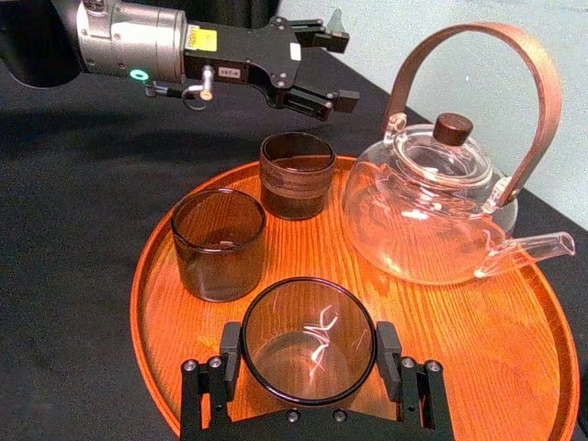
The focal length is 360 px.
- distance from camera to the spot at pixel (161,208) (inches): 13.9
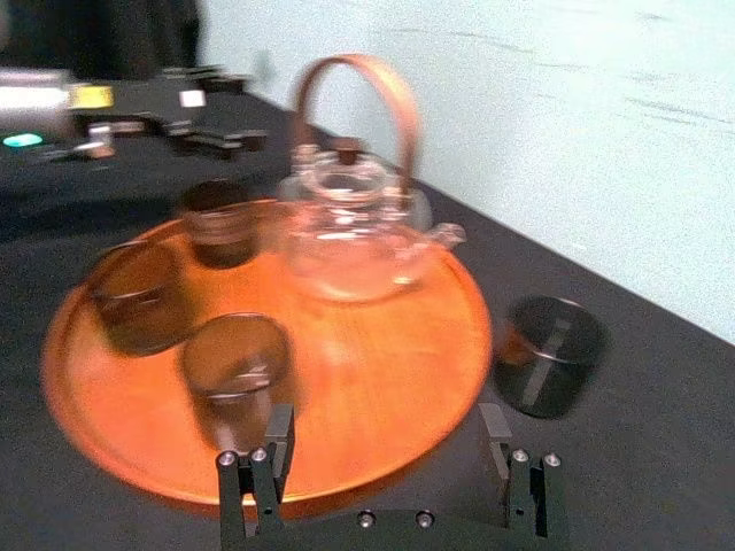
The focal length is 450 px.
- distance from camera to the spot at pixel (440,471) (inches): 10.9
